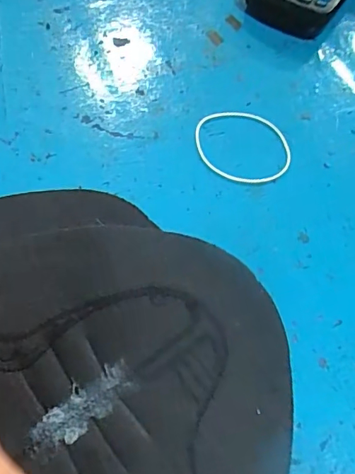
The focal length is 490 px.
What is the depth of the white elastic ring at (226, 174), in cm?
30.0
